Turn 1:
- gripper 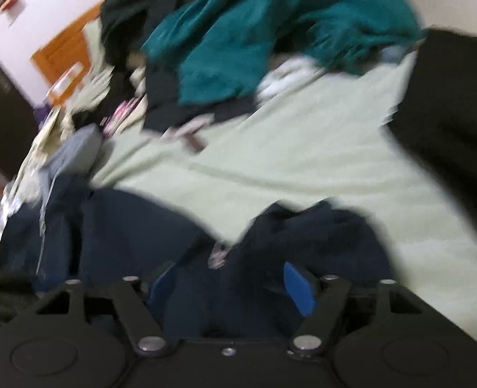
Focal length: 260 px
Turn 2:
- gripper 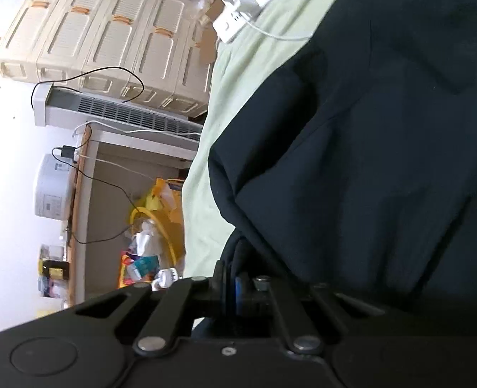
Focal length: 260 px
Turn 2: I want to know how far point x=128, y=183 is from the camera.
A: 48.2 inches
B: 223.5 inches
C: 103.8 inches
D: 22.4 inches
A
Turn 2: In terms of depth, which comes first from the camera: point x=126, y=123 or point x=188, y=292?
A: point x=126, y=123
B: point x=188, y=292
B
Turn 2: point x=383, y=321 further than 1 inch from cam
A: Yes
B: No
A
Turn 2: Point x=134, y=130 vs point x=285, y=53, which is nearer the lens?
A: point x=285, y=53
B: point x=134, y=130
A
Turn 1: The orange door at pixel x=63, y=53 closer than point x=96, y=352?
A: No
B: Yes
A
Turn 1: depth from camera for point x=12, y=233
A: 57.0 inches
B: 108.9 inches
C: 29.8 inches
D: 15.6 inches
D
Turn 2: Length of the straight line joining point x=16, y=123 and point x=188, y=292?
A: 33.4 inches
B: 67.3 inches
B
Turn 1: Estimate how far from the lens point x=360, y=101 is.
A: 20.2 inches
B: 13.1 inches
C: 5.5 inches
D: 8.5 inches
B
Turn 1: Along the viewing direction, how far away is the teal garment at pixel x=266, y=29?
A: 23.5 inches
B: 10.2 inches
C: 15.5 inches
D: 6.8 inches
C
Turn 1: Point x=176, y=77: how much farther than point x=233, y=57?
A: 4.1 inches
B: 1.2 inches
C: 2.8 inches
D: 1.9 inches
C
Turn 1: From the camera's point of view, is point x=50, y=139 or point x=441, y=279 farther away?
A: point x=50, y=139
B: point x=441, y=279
A
